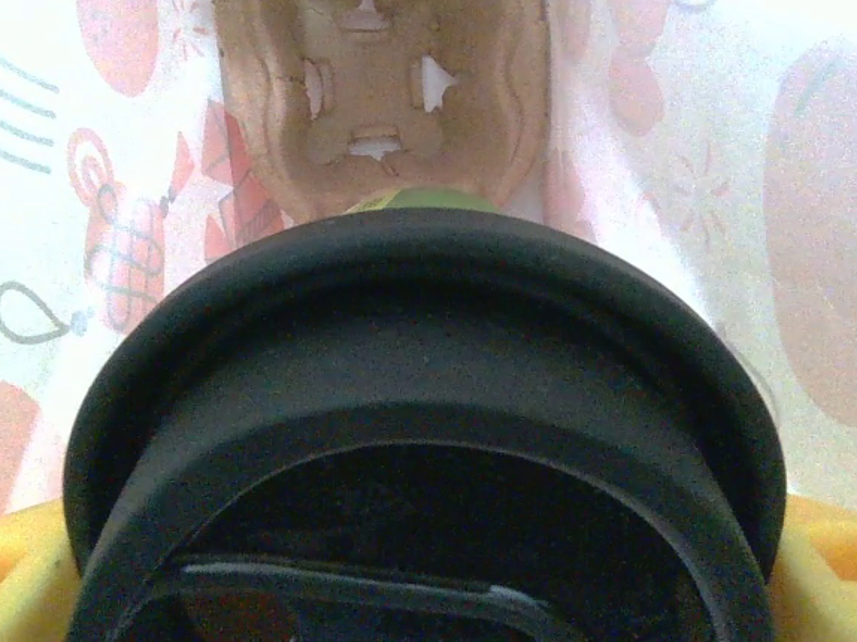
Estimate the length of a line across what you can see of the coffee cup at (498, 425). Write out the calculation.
Real size ≈ 7.8 cm
Edges: (75, 425), (772, 425)
Size in pixels = 772 − 75 = 697 px
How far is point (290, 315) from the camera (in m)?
0.062
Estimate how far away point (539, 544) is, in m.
0.058
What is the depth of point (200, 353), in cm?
6.5
